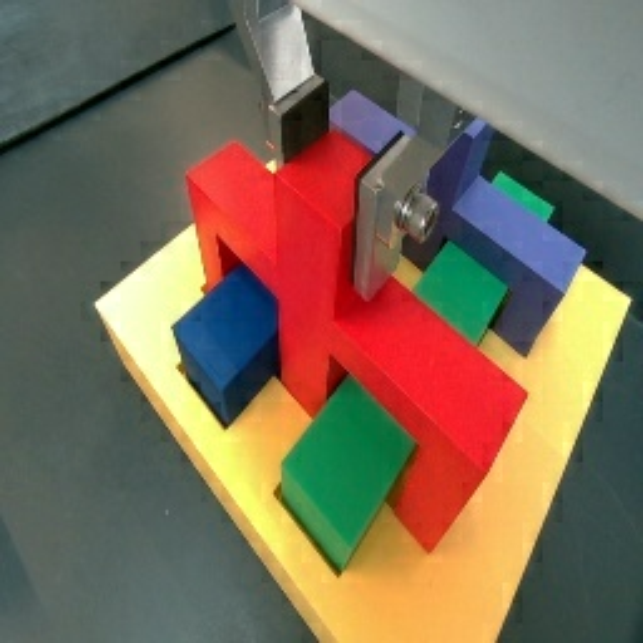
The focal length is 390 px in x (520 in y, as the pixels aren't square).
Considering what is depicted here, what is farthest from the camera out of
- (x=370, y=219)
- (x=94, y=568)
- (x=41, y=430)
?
(x=41, y=430)

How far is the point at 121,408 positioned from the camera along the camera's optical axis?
25.1cm

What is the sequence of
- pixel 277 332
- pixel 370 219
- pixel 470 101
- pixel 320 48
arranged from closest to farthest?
pixel 470 101, pixel 370 219, pixel 277 332, pixel 320 48

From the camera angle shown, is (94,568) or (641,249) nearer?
(94,568)

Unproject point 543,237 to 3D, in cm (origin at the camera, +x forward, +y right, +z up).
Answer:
(20.1, 11.9, 3.3)

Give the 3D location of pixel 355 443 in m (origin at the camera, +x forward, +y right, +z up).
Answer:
(0.162, 0.017, -0.038)

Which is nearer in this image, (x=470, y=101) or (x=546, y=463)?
(x=470, y=101)

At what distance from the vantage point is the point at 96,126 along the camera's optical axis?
1.244ft

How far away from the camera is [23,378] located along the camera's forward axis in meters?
0.257

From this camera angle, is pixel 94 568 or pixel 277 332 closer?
pixel 277 332

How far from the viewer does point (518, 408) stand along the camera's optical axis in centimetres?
13.1

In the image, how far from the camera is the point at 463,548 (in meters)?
0.171

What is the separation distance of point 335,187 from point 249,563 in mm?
163

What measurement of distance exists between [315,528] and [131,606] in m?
0.112

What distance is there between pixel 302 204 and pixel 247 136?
0.284 meters

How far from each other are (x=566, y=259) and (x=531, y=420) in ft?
0.209

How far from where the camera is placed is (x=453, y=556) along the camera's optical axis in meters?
0.170

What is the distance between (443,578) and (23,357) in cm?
27.8

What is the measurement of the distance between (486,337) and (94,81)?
0.407 m

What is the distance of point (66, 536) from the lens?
0.706 ft

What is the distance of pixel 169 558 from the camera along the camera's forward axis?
213mm

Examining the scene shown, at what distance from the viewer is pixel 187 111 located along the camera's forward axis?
0.397 metres

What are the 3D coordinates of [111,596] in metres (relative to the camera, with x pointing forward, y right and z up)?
(0.204, -0.106, -0.109)
